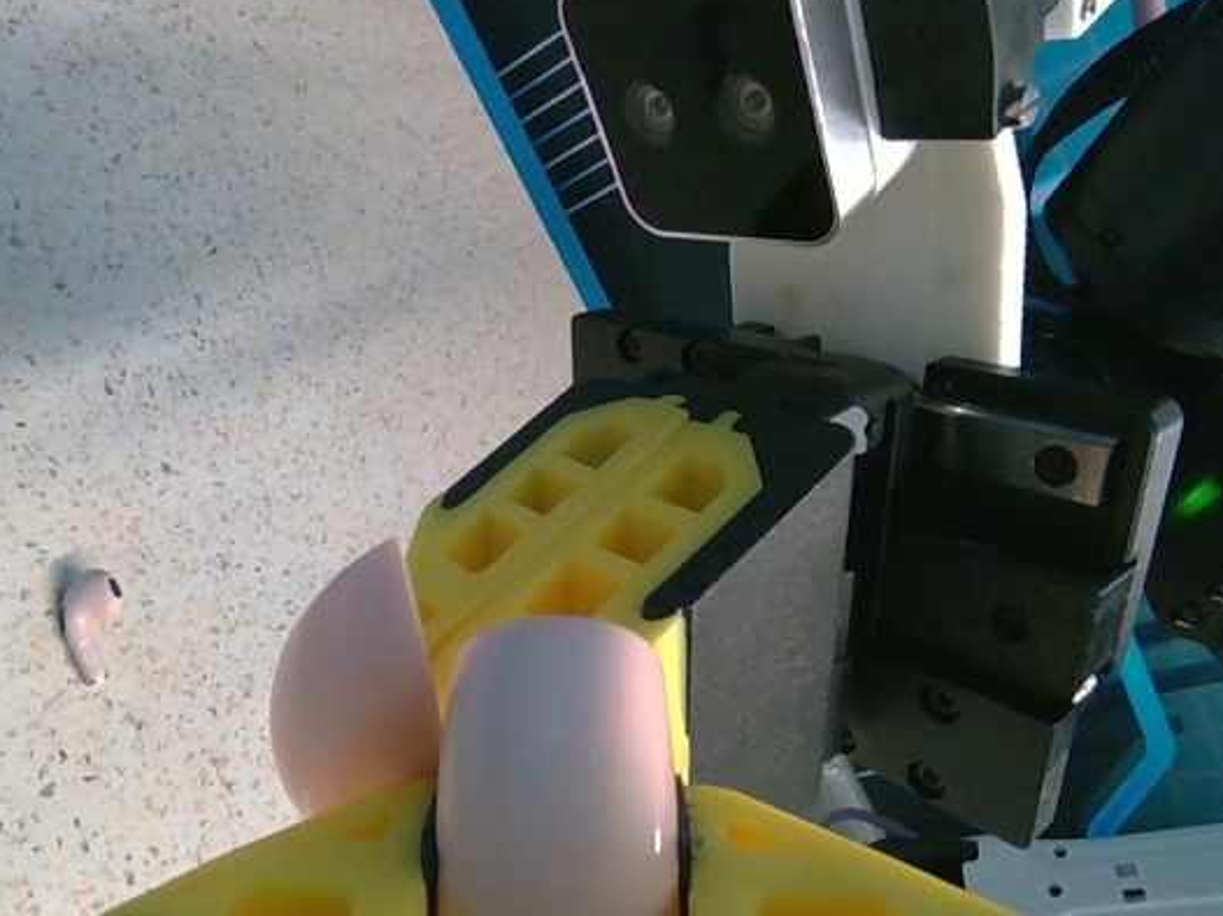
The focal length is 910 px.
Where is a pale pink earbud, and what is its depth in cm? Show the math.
Pixel: (94, 600)
Endpoints: (76, 669), (99, 569)
Span in pixels = √((99 − 76)² + (669 − 569)²) = 103 px
True span ≈ 2.9 cm
Depth = focal length × true span ÷ span in pixels = 910 × 2.9 ÷ 103 = 25.6 cm
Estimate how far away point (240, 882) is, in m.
0.069
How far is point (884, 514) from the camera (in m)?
0.136
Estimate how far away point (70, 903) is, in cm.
23.8
